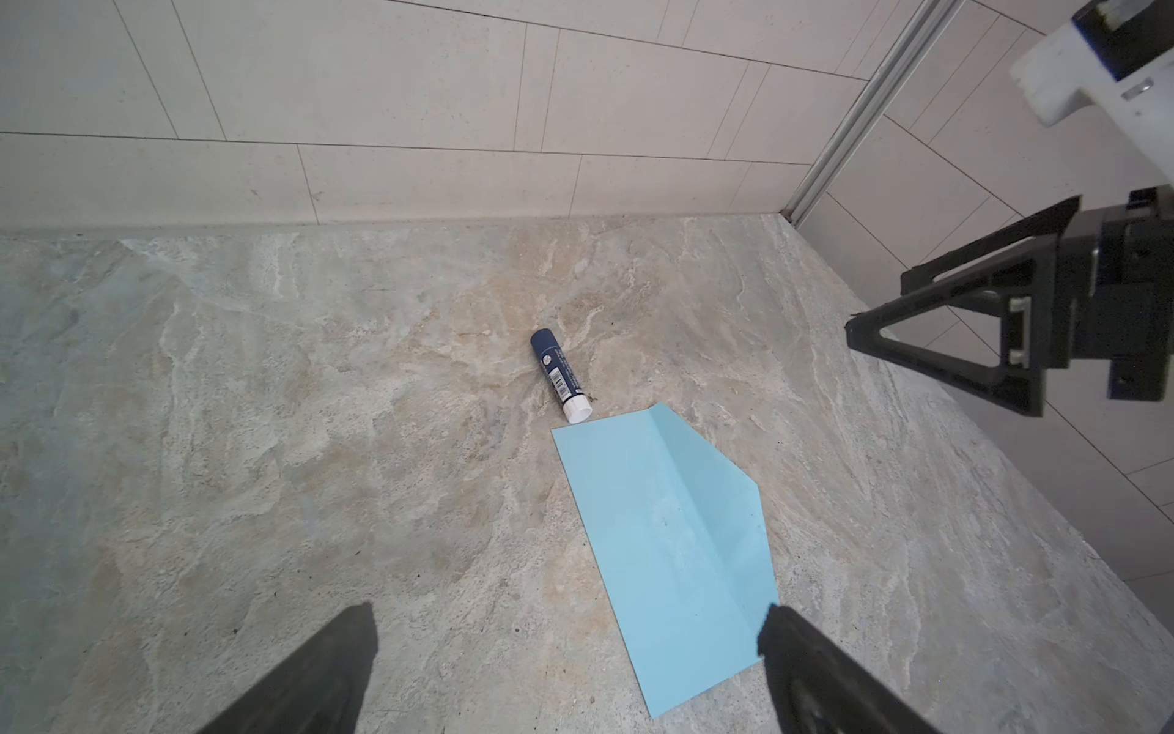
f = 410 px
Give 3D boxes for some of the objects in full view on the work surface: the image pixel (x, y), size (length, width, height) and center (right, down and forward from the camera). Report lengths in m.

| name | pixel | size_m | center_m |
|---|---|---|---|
| dark blue glue stick | [576, 407] | [0.097, 0.022, 0.025] | [-0.029, 0.013, 0.410] |

